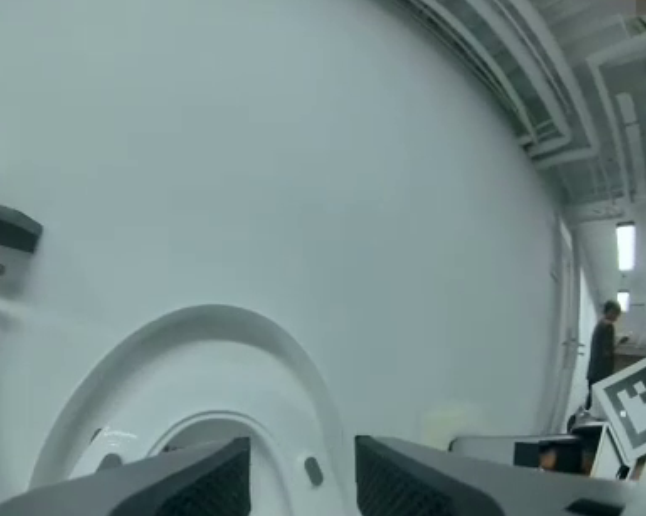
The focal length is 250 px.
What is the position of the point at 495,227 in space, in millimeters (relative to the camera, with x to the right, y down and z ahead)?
(764, -163, 1050)

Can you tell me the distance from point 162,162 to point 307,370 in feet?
1.433

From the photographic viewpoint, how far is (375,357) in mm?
555

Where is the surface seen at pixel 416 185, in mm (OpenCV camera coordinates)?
(281, -225, 767)

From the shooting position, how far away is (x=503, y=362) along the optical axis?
0.902 metres

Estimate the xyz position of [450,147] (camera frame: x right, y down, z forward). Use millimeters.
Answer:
(491, -449, 952)

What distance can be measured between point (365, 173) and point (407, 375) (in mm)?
530

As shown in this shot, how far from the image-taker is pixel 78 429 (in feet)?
0.460

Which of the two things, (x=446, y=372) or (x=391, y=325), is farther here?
(x=446, y=372)

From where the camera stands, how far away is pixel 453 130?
100.5 cm

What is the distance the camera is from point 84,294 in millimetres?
305

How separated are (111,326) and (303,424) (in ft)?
1.102

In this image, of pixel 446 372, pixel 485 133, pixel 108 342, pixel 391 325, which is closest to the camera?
pixel 108 342

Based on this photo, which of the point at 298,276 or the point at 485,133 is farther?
the point at 485,133

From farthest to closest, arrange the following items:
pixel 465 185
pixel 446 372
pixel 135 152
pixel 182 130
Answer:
pixel 465 185, pixel 446 372, pixel 182 130, pixel 135 152

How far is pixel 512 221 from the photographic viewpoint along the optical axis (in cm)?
120.6

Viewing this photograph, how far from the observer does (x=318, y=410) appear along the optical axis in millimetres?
304

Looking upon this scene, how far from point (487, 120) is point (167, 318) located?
5.804ft

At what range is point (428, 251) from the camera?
0.729 m

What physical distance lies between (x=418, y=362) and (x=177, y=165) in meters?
0.715

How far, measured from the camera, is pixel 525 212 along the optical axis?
138.8 centimetres

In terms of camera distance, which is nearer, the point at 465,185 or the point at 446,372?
the point at 446,372

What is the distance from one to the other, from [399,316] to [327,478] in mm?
425
